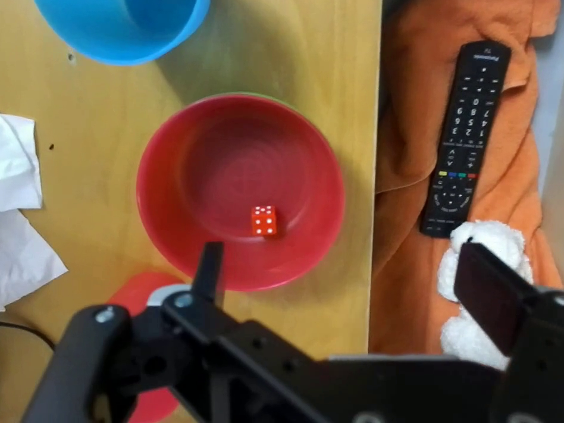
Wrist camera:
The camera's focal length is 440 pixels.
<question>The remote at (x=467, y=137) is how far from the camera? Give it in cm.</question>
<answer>The depth is 46.5 cm.</answer>
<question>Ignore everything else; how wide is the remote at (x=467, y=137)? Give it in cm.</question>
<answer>About 5.2 cm.</answer>
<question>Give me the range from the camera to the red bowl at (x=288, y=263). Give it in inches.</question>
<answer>Roughly 10.9 in.</answer>
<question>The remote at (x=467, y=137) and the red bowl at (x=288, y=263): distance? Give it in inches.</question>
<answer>Roughly 11.8 in in a straight line.</answer>
